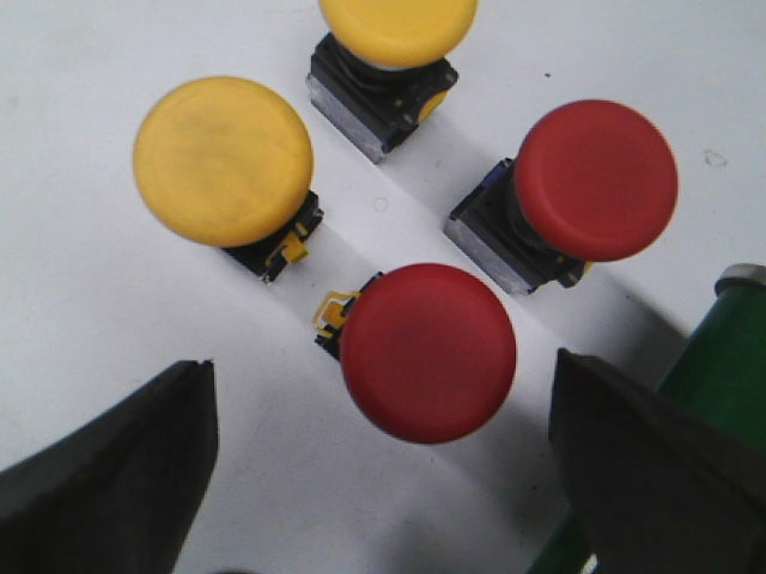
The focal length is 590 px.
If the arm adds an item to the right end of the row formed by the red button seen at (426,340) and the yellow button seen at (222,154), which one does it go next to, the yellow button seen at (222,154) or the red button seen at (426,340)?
the red button
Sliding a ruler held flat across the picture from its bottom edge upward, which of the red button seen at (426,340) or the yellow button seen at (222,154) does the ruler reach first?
the red button
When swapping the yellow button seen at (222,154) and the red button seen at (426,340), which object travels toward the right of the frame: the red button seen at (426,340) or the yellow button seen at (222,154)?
the yellow button
